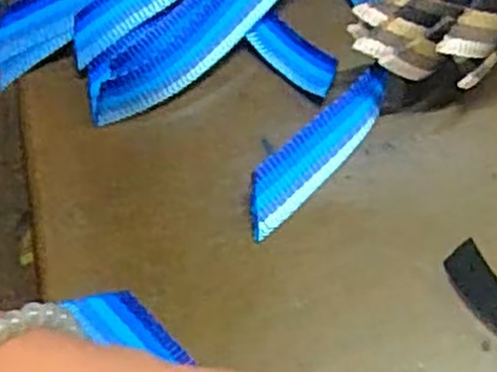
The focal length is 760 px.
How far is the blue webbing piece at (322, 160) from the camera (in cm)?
32.5
